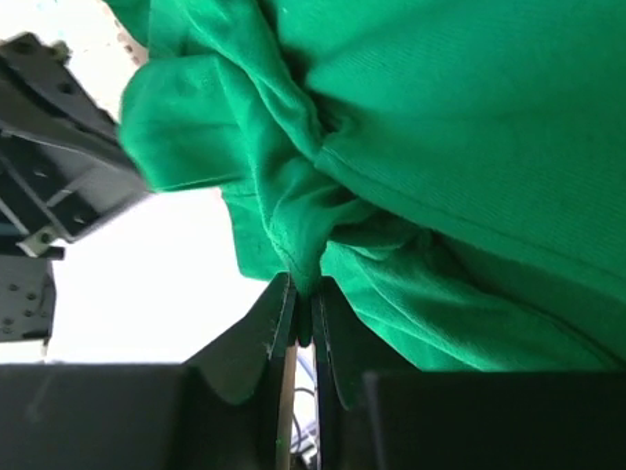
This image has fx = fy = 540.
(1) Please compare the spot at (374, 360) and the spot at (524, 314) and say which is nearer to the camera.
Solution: the spot at (374, 360)
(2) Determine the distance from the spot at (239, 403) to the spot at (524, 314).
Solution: Just about 0.085 m.
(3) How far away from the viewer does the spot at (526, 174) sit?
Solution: Approximately 0.085 m.
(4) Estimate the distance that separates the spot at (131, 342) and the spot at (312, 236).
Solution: Roughly 0.816 m in a straight line.
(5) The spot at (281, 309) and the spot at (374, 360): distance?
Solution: That's roughly 0.029 m.
